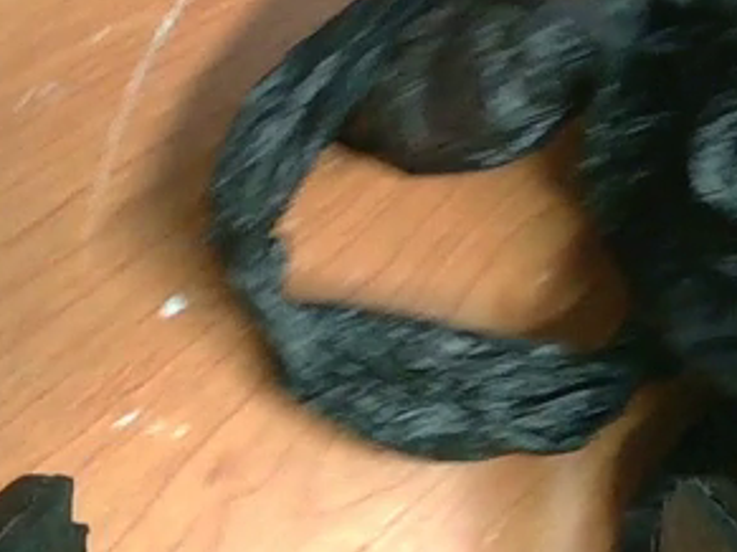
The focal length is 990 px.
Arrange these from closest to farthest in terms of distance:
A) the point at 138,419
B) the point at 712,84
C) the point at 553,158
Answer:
the point at 138,419 → the point at 712,84 → the point at 553,158

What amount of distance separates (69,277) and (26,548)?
13.2cm

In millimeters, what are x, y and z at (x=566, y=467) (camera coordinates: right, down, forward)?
(52, 50, 267)

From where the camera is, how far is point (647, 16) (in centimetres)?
25.3

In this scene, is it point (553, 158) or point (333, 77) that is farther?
point (553, 158)

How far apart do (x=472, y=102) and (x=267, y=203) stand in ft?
0.171

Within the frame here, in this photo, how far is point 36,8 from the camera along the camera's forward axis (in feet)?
0.729

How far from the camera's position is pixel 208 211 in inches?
9.15

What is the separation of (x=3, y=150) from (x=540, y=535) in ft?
0.525

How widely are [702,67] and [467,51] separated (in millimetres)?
65

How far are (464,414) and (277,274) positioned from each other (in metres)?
0.055

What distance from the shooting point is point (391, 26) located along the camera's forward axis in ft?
0.758

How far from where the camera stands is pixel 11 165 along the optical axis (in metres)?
0.212

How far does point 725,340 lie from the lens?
0.242 meters

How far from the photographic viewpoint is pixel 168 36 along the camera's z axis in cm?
23.7

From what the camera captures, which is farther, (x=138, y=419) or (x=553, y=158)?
(x=553, y=158)

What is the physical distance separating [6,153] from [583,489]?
0.550 ft

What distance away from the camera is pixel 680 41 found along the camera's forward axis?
0.252 meters

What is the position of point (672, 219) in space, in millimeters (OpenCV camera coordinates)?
(78, -15, 256)

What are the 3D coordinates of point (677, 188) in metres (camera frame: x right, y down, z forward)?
(0.079, -0.023, 0.254)

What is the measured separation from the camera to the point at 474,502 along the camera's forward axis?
9.85 inches

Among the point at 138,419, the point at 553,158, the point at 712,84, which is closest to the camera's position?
the point at 138,419
